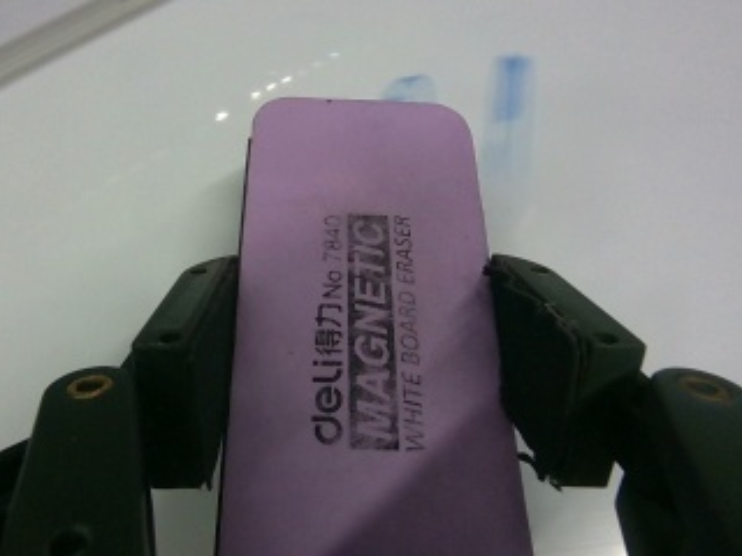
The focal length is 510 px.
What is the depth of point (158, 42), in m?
0.170
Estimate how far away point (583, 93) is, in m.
0.153
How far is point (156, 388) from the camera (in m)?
0.069
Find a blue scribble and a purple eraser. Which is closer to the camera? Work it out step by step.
Blue scribble: at (409, 89), depth ≈ 15.7 cm
Purple eraser: at (372, 469), depth ≈ 7.6 cm
Depths: 7.6 < 15.7
Closer: purple eraser
